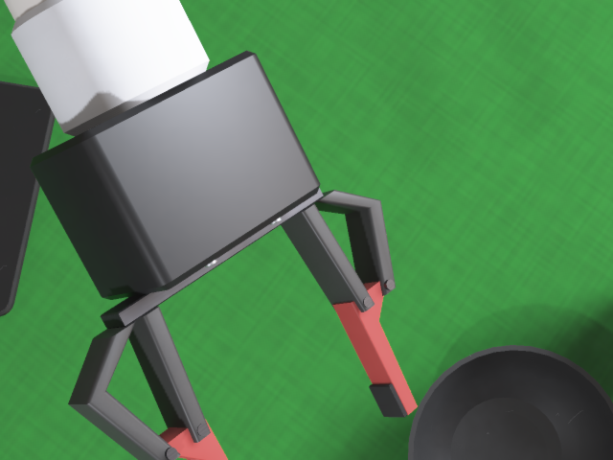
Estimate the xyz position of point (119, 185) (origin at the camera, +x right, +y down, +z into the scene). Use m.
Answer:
(-0.064, -0.015, 0.353)

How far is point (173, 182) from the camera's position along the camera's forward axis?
1.200 feet

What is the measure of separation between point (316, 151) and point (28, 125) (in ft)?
0.607

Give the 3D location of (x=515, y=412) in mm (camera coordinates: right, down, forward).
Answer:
(128, 112, 632)

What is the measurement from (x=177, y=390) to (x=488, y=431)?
0.307 m

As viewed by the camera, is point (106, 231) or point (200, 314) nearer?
point (106, 231)

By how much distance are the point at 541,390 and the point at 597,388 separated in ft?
0.126

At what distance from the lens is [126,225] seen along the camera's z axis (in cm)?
35.6

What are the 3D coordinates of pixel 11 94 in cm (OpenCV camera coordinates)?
(-18.9, -8.7, 66.3)

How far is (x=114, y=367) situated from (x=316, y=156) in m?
0.325

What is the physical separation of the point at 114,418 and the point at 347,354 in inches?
11.70

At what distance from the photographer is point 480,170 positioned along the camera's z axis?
2.177 feet

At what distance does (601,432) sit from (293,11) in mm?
329

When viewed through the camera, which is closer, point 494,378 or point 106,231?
point 106,231

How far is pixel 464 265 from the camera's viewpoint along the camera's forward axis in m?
0.652

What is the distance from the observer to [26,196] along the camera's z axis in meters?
0.651

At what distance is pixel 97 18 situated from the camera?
0.357 m

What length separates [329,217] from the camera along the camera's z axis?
658mm

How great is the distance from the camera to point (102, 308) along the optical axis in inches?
25.46

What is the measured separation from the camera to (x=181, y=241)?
0.365 metres
